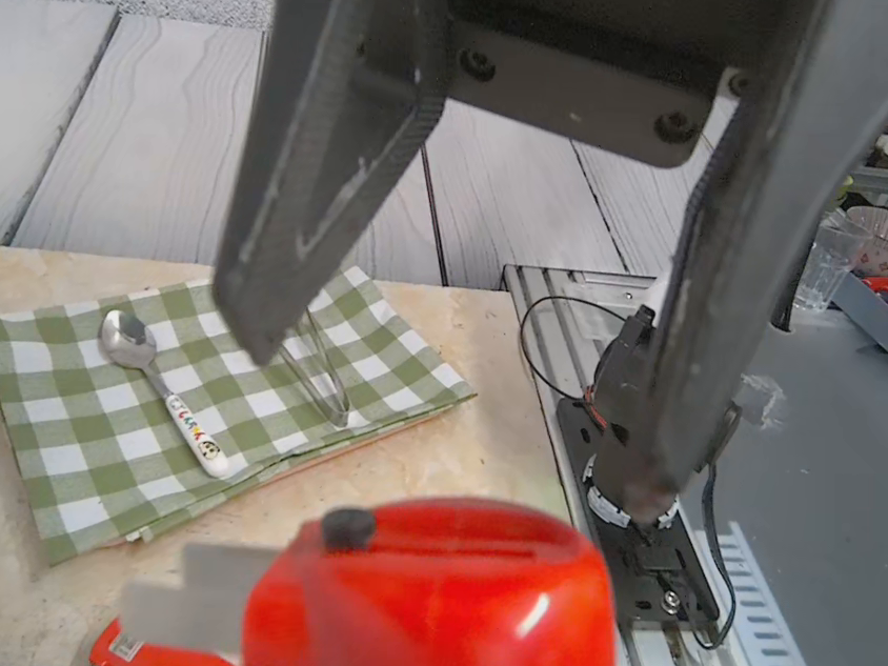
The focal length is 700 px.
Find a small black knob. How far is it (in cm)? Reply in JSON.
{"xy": [351, 523], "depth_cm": 8.1}
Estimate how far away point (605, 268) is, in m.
0.792
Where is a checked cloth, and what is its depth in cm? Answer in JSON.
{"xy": [113, 476], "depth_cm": 45.3}
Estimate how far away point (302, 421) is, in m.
0.522
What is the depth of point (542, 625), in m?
0.066
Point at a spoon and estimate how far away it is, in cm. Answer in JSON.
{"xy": [126, 344], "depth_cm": 53.1}
